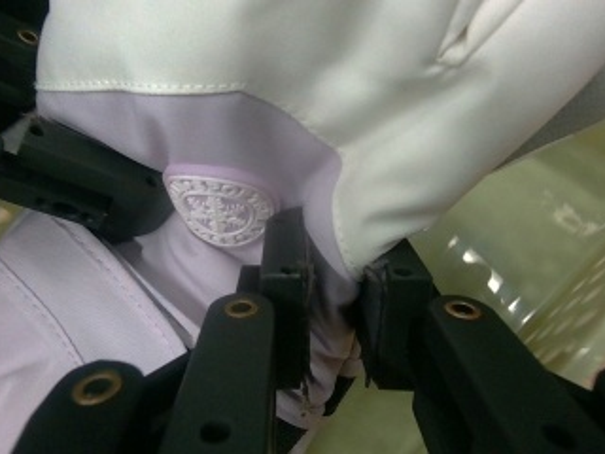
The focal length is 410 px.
Which sits closer to the camera, the point at (473, 159) or the point at (503, 275), in this frame? the point at (473, 159)
Which sits closer to the camera, the point at (545, 299) or the round stitched badge at (220, 205), in this frame? the round stitched badge at (220, 205)
Which sits closer to the camera, the point at (335, 36) or the point at (186, 263), in this frame? the point at (335, 36)
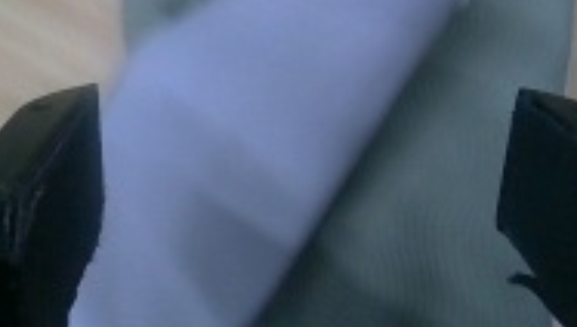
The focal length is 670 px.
Which sits closer to the camera, the point at (109, 69) or the point at (23, 137), in this frame? the point at (23, 137)
Which sits closer to the camera, the point at (29, 186) or the point at (140, 223), in this frame? the point at (29, 186)
Which sits closer to the camera, the point at (319, 316) or the point at (526, 137), in this frame? the point at (526, 137)
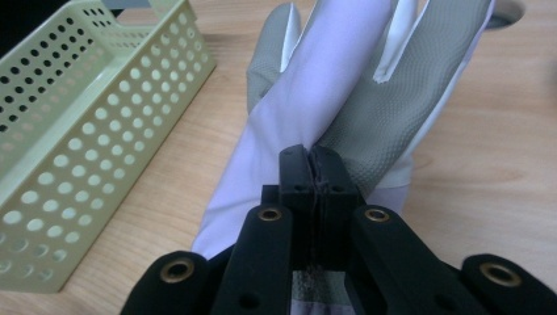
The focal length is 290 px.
Which sits closer to the camera, the held glove at (292, 104) or the point at (82, 63), in this frame? the held glove at (292, 104)
Which sits closer to the camera, the point at (71, 274) or the point at (403, 238), in this frame? the point at (403, 238)
Which sits closer to the camera, the point at (42, 299) or the point at (234, 284), in this frame? the point at (234, 284)
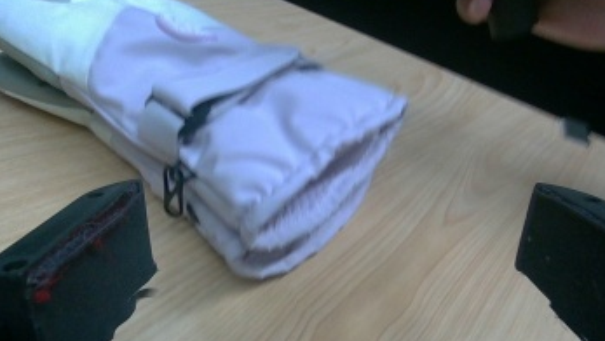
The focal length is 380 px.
Which sits closer to the camera, the point at (497, 32) or the point at (414, 152), in this frame? the point at (497, 32)
Which sits closer to the camera, the point at (468, 136) or the point at (292, 220), in this frame? the point at (292, 220)
Which sits closer to the camera, the point at (508, 308) or the point at (394, 181), in this frame? the point at (508, 308)
